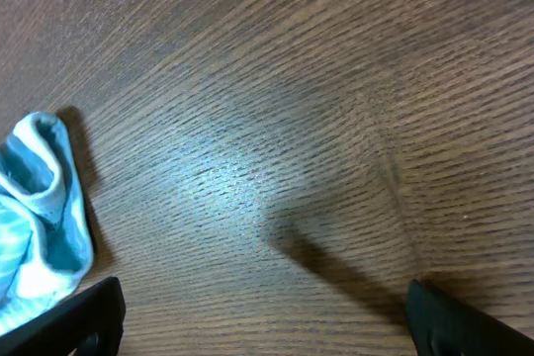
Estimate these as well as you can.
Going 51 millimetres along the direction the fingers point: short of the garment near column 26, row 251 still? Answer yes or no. yes
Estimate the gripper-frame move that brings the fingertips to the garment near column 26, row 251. left by 13.2 centimetres, then down by 3.6 centimetres, then forward by 6.5 centimetres
